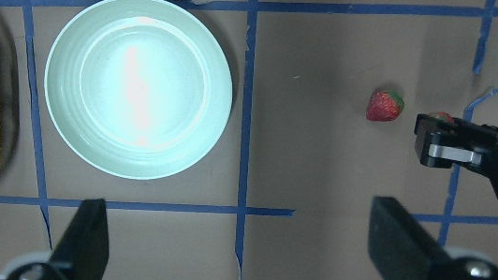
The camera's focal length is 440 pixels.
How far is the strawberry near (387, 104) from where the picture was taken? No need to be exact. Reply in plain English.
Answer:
From the lens, the strawberry near (387, 104) is about 44 cm away.
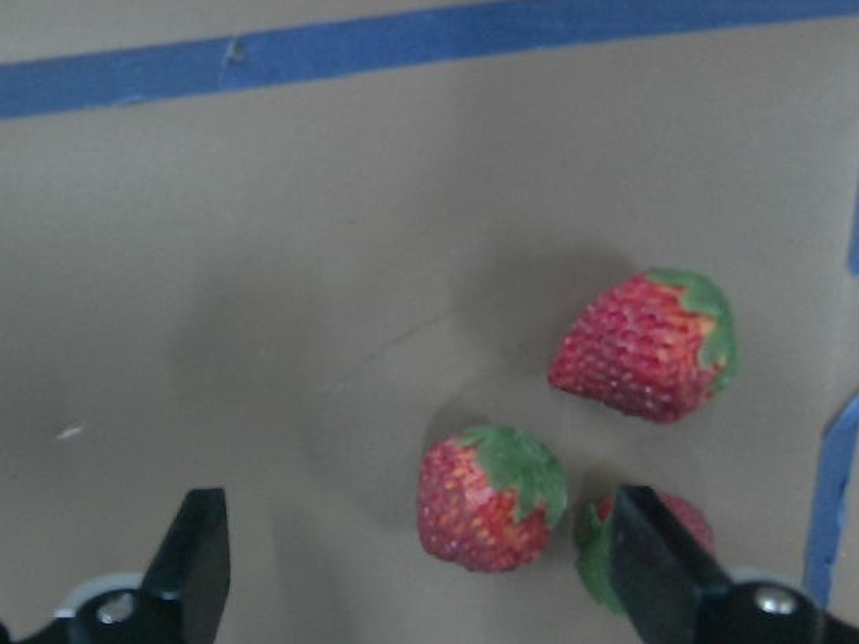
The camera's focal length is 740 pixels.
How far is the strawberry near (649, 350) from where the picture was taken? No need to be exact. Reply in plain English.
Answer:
From the lens, the strawberry near (649, 350) is about 14 cm away.
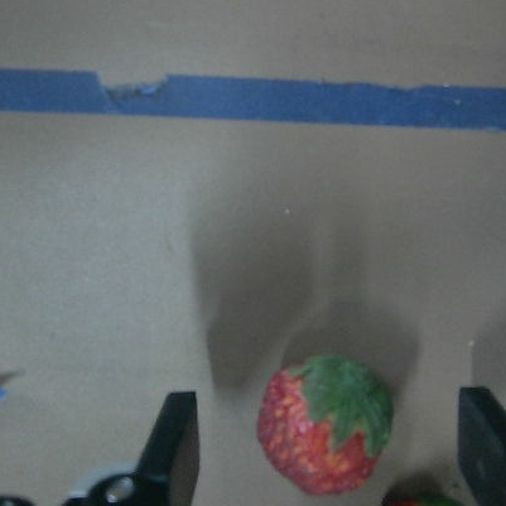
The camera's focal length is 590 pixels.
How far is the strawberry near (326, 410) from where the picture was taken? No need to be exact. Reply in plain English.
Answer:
From the lens, the strawberry near (326, 410) is about 14 cm away.
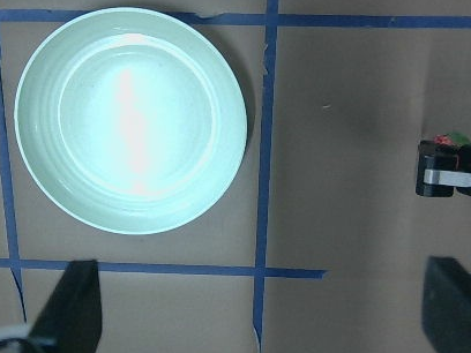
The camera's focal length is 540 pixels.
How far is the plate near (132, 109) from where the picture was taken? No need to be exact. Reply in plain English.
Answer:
From the lens, the plate near (132, 109) is about 47 cm away.
